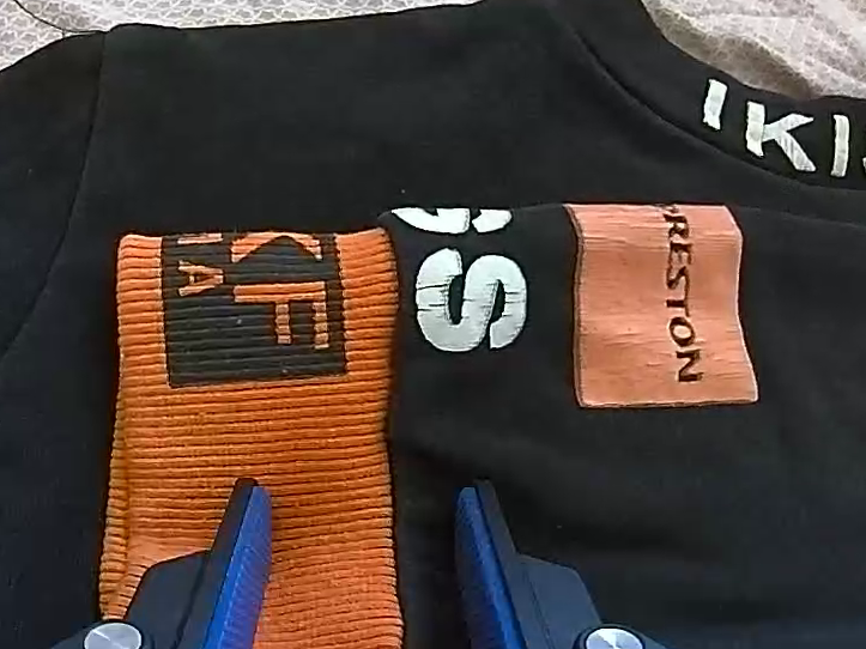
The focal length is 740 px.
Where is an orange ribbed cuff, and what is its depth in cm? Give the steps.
Location: (258, 431)
Edge pixels: (107, 495), (392, 487)
Apparent size = √((392 - 107)² + (495 - 487)²) = 285 px
Actual size ≈ 4.5 cm
Distance = focal length · actual size / apparent size = 740 · 4.5 / 285 = 11.7 cm
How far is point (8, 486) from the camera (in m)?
0.101
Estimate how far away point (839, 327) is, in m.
0.142
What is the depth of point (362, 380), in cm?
11.9
